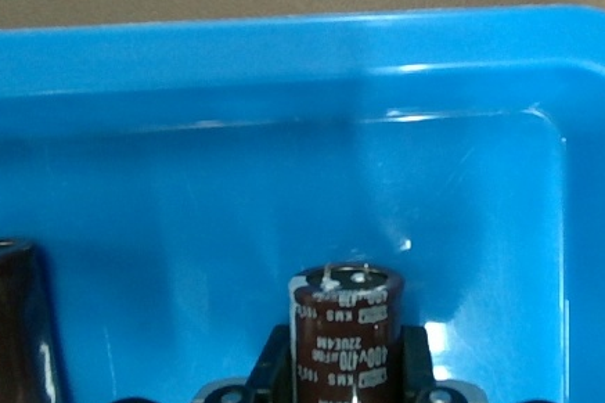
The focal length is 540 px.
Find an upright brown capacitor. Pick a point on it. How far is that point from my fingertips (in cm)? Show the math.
Where the fingertips would meet: pixel (348, 376), depth ≈ 16.4 cm
Upright brown capacitor: pixel (345, 367), depth ≈ 12.7 cm
Ahead = object depth - fingertip depth = 12.7 - 16.4 = -3.7 cm
Right of the fingertips ≈ 0.2 cm
Down from the fingertips ≈ -1.6 cm
Straight-line distance = √(ahead² + right² + down²) = √((-3.7)² + 0.2² + (-1.6)²) = 4.0 cm
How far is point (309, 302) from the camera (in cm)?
12.8
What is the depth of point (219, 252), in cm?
15.3
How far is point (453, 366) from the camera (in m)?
0.165
